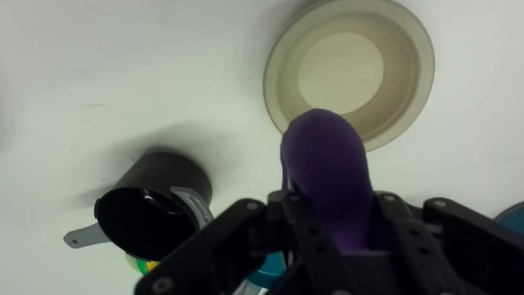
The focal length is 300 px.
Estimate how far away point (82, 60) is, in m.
0.323
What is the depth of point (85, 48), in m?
0.316
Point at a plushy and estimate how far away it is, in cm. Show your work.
Location: (324, 151)
Edge pixels: (297, 187), (368, 173)
Size in the image = √((368 - 297)² + (187 - 173)²) = 72 px
Physical size ≈ 3.5 cm
Distance = focal length × physical size / size in the image = 300 × 3.5 / 72 = 14.6 cm
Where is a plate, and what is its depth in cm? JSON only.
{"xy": [340, 73], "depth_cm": 31.4}
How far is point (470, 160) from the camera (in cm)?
36.3
